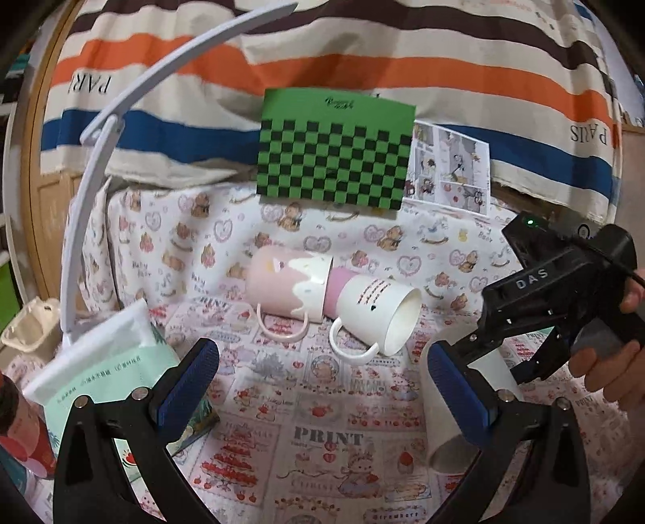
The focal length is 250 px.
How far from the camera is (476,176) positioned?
38.2 cm

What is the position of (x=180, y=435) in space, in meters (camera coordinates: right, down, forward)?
(-0.050, 0.059, 0.063)

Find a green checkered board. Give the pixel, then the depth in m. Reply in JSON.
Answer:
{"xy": [335, 149], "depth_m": 0.252}

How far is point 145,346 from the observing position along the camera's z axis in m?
0.139

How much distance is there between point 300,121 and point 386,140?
0.098m

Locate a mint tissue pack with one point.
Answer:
(101, 371)

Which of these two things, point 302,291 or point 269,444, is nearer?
point 269,444

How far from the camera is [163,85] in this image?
0.230m

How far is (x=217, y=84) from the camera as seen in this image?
0.830ft

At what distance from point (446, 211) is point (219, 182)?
34.2 centimetres

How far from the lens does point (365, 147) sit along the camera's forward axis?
250 mm

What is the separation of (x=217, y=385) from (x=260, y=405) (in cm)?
4.4

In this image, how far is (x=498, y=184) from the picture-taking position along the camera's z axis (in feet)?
1.246

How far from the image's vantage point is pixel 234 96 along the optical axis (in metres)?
0.274

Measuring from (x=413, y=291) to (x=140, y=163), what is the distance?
0.400 m

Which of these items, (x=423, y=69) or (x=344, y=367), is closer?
(x=344, y=367)

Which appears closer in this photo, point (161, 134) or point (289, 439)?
point (289, 439)

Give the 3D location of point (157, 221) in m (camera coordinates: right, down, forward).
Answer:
(-0.250, -0.073, 0.315)

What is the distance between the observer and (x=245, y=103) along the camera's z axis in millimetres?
288
